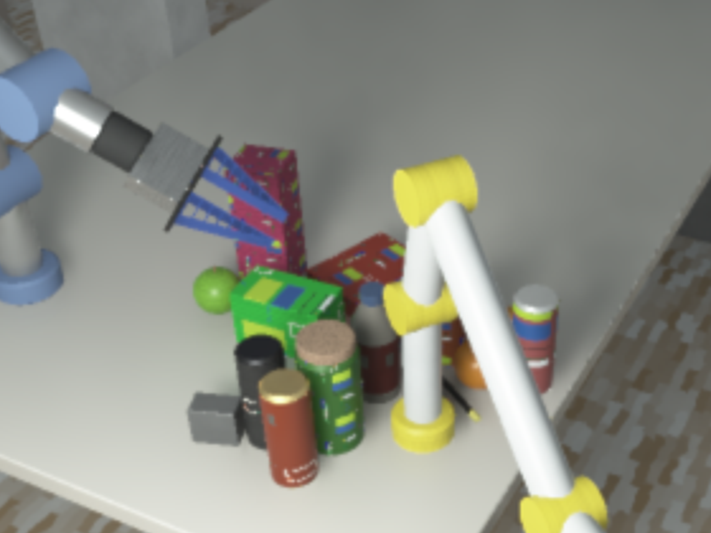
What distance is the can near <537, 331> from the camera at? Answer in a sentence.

Measured from the camera, the can near <537, 331> is 1.25 m away.

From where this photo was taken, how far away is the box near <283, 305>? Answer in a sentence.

By my estimate, the box near <283, 305> is 1.36 m from the camera.

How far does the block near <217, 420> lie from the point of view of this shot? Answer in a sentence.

The estimated depth of the block near <217, 420> from the camera is 1.26 m.

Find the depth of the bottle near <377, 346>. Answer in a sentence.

The bottle near <377, 346> appears at a camera distance of 1.27 m.

